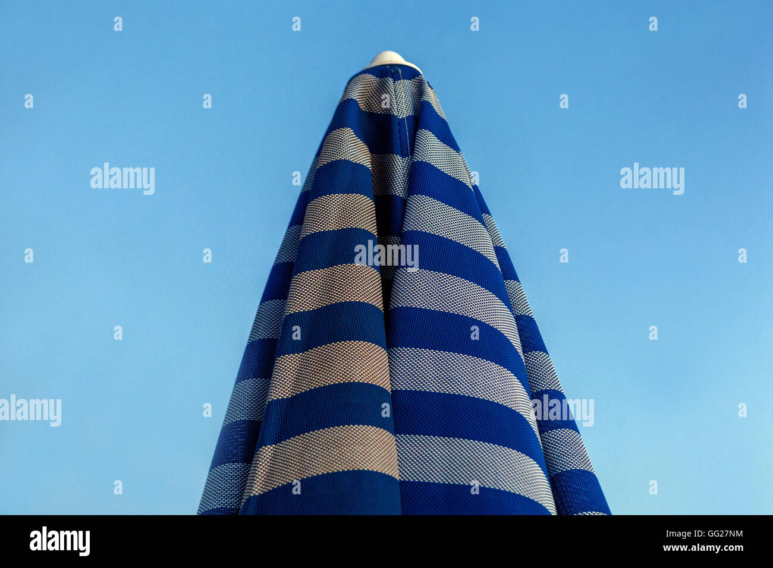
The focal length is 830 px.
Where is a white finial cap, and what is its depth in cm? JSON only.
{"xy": [390, 60], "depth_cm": 101.6}
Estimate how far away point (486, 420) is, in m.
0.720
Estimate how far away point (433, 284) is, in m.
0.780
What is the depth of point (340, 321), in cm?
72.1
